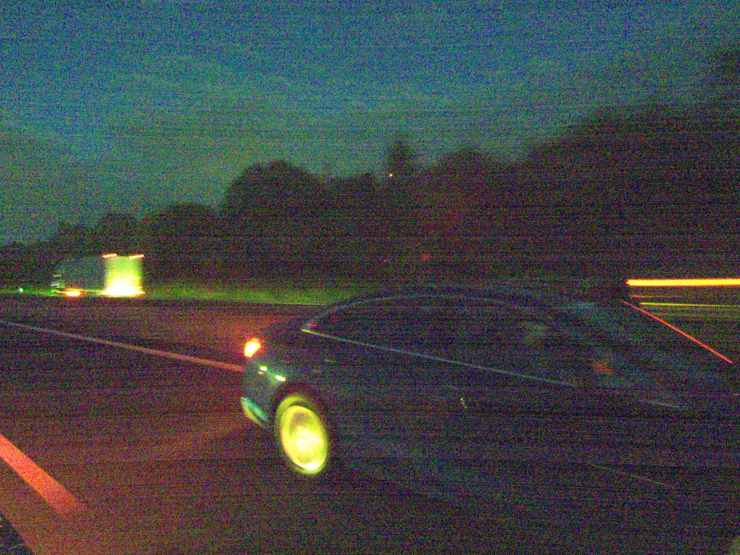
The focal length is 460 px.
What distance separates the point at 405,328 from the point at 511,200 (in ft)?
97.9

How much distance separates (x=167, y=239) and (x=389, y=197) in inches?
1199

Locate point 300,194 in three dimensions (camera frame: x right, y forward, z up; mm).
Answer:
(-7792, 50994, 9040)

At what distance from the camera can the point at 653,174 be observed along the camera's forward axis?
2490 centimetres

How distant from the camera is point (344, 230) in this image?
132 ft

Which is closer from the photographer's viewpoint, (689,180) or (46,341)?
(46,341)

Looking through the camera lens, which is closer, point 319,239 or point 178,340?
point 178,340

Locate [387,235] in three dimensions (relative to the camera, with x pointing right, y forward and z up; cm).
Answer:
(133, 3635, 321)

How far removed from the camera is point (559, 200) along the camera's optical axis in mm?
30303

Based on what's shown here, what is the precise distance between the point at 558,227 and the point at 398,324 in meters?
27.4

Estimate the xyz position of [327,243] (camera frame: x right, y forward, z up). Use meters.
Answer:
(-3.95, 42.02, 3.05)

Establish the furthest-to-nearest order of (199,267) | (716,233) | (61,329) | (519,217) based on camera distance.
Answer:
(199,267) > (519,217) > (716,233) > (61,329)

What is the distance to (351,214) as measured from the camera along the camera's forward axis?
1519 inches

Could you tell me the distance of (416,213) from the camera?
33796 mm

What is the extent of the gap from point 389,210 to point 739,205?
21105 mm

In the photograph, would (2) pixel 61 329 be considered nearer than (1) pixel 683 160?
Yes

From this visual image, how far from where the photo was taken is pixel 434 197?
1500 inches

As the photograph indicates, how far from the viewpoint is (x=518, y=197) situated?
3239 centimetres

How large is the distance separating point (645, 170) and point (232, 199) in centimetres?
4958

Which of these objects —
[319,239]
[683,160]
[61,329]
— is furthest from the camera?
[319,239]

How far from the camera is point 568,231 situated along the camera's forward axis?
27870 mm

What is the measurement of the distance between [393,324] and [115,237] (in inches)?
3262

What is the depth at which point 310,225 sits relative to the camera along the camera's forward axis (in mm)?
48528
